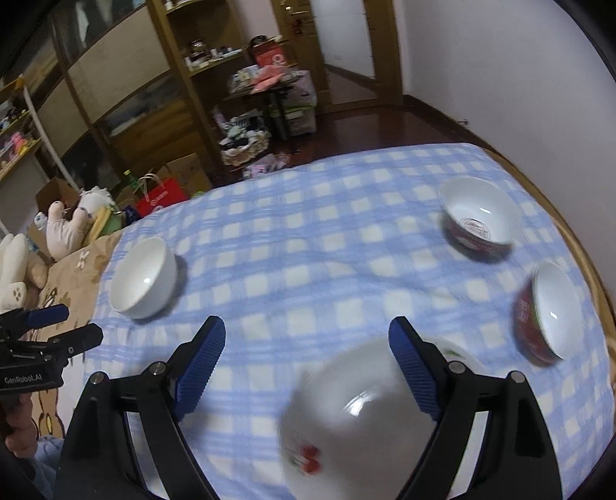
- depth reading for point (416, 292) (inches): 8.7
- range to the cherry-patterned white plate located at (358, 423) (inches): 6.6
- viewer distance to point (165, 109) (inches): 38.9
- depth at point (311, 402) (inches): 6.8
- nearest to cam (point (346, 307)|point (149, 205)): point (346, 307)
